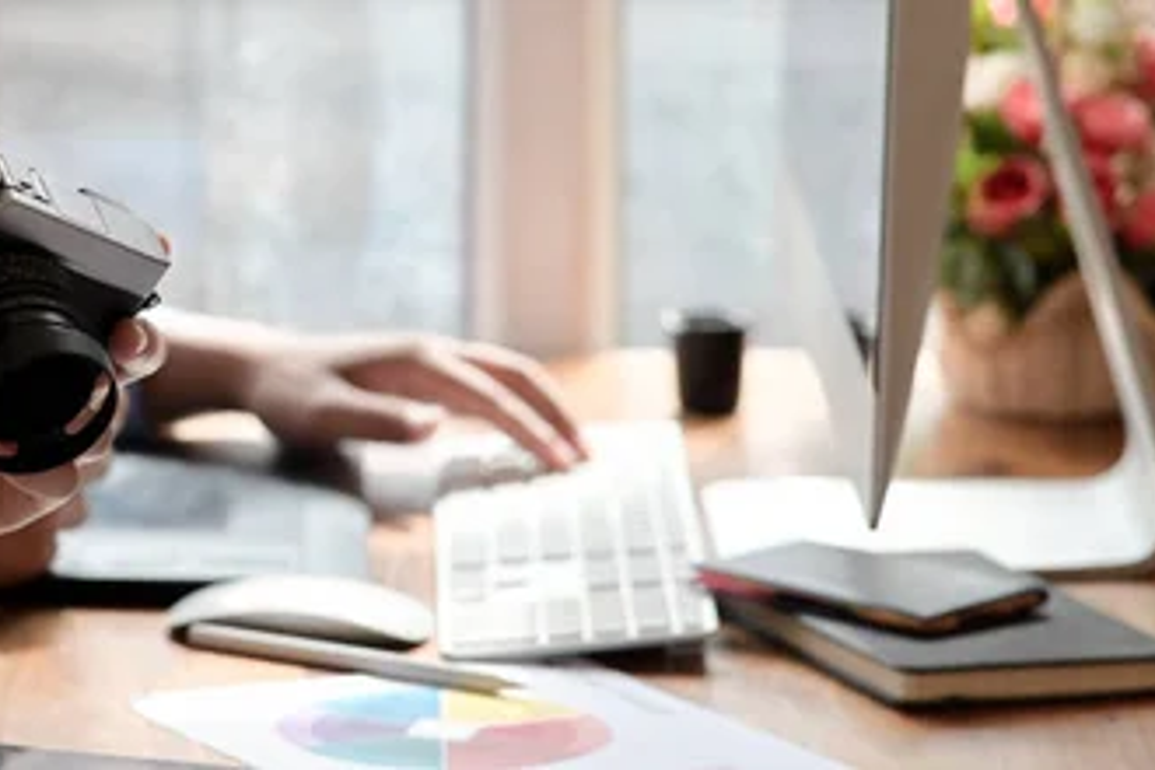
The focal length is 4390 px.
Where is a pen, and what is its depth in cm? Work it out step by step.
Position in the image: (344, 659)
Opposite edges: (187, 631), (519, 687)
Size in pixels = √((519 - 187)² + (687 - 631)²) = 337 px
Real size ≈ 12.8 cm
Depth = focal length · real size / size in pixels = 4390 · 12.8 / 337 = 166.7 cm
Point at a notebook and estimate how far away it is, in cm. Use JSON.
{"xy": [981, 652], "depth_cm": 163.4}
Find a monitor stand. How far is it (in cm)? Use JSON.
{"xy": [978, 516], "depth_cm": 192.6}
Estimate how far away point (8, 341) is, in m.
1.399
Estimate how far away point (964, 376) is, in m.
2.180
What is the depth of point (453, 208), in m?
2.538
